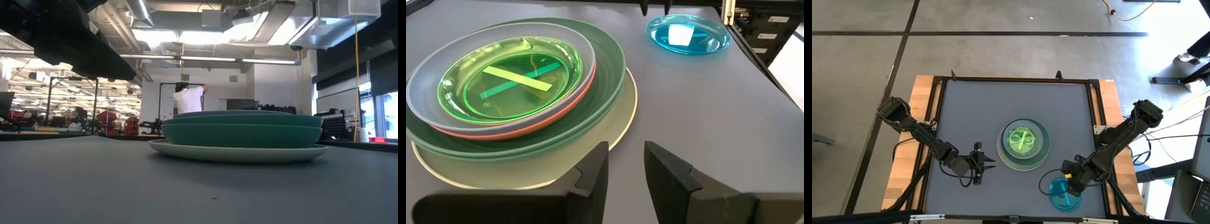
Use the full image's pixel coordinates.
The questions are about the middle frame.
The sideways and vertical offset from the gripper's axis to the cyan plate at pixel (689, 34) is 15.2 cm to the right and 6.8 cm up.
Measured from the camera, the cyan plate at pixel (689, 34) is 39.8 cm away.
